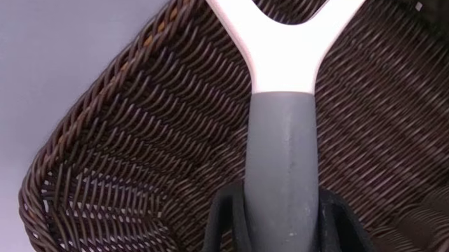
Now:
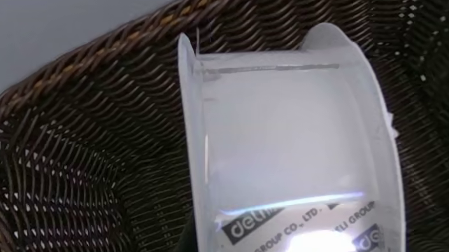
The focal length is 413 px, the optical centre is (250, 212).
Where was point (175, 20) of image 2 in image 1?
[154, 38]
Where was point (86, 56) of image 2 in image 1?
[91, 99]
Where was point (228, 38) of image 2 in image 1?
[210, 38]
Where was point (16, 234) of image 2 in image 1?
out of view
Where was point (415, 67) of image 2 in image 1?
out of view
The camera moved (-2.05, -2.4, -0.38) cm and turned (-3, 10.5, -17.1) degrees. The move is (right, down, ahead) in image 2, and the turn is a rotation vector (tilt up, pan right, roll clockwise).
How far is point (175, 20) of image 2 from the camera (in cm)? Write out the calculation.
Same point in image 1: (154, 38)
Lens distortion: small
Without the rotation = (154, 38) rotated by (3, -10.5, 17.1) degrees = (132, -32)
Shift in y = -32 - 20 = -52 px
Pixels from centre = -32 - 212 = -244 px
Depth = (focal length * move down - pixels from centre * move ahead) / shift = (413 * (-2.4) - (-244) * (-0.38)) / (-52) = (-991.2 - 92.72) / (-52) = -1083.92 / (-52) = 20.8 cm
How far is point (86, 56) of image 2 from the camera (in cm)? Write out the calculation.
Same point in image 1: (91, 99)
Lens distortion: small
Without the rotation = (91, 99) rotated by (3, -10.5, 17.1) degrees = (43, 6)
Shift in y = 6 - 56 = -50 px
Pixels from centre = 6 - 212 = -206 px
Depth = (focal length * move down - pixels from centre * move ahead) / shift = (413 * (-2.4) - (-206) * (-0.38)) / (-50) = (-991.2 - 78.28) / (-50) = -1069.48 / (-50) = 21.4 cm
